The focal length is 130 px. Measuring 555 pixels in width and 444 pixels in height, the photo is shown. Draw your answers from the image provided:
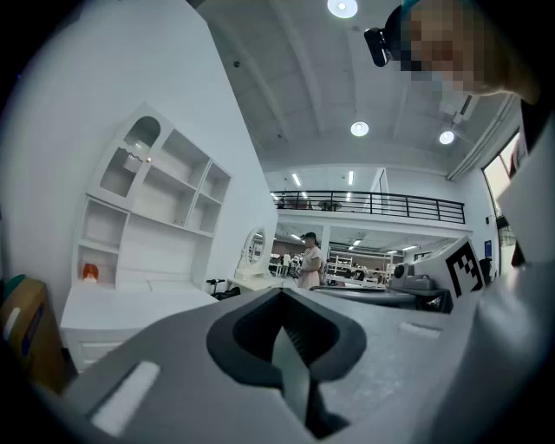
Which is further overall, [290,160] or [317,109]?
[290,160]

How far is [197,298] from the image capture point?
0.827m

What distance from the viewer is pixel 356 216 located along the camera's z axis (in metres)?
3.649

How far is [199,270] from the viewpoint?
1.071 m

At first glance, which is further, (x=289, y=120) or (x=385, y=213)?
(x=289, y=120)

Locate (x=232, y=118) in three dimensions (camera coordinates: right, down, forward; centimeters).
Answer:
(-60.1, -135.7, 137.5)

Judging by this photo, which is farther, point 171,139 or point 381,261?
point 381,261

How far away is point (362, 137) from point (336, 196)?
106.90 inches

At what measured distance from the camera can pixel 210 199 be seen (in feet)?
3.467

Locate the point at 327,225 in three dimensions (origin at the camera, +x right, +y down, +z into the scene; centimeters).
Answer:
(149.7, 5.4, 395.8)

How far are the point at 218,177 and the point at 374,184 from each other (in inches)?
253.35

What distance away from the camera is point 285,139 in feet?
16.098

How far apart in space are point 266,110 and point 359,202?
4.546m

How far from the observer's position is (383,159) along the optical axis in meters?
3.680

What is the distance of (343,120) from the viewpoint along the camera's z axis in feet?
11.745

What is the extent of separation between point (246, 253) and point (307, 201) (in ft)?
10.905

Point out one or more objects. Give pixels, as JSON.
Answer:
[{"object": "distant person", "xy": [310, 260]}]

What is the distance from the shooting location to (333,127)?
397.2 centimetres
